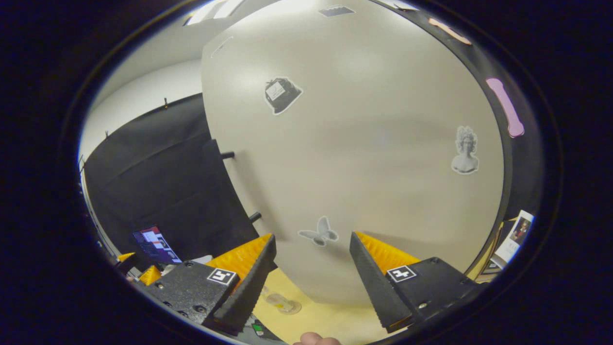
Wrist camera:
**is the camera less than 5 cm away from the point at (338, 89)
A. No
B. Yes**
A. No

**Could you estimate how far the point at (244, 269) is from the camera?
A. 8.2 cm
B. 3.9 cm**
A. 8.2 cm

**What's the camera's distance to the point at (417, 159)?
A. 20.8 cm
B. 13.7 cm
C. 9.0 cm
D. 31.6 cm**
C. 9.0 cm

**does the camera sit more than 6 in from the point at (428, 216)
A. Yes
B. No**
B. No

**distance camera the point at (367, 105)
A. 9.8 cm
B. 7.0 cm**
A. 9.8 cm

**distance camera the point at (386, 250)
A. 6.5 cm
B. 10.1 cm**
B. 10.1 cm

